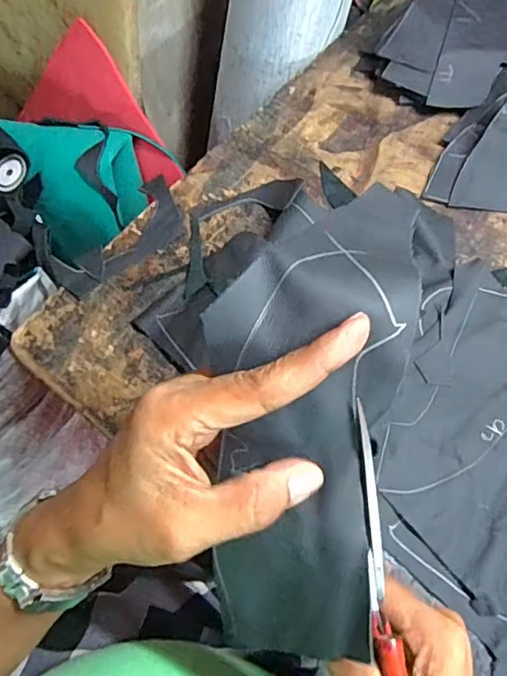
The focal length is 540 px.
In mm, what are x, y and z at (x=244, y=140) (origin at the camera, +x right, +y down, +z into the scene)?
(-7, -175, 474)

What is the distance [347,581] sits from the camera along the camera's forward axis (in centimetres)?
21.6

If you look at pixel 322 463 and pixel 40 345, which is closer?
pixel 322 463

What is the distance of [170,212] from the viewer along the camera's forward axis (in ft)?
1.45

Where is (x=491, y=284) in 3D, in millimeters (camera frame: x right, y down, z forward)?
(187, -42, 410)

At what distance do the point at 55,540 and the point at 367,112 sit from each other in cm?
43.0

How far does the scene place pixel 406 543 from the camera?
1.133ft

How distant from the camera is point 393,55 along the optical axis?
1.531 ft

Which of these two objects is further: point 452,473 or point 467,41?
point 467,41

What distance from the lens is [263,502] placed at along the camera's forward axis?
203mm

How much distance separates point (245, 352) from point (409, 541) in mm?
215

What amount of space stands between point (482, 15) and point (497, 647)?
518 mm

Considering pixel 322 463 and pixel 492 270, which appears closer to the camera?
pixel 322 463

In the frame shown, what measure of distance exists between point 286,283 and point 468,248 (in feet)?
0.94

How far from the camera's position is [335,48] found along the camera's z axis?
1.716ft

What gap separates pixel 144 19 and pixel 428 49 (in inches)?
12.12

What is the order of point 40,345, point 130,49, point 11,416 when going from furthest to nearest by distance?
1. point 11,416
2. point 130,49
3. point 40,345

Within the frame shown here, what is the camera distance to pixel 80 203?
586mm

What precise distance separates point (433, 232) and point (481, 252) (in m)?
0.04

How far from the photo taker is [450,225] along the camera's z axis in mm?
436

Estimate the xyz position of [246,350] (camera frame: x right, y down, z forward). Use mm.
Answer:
(-2, 5, 206)

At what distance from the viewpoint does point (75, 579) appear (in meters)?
0.26

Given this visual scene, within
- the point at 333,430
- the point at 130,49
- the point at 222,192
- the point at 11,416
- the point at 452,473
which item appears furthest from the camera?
the point at 11,416
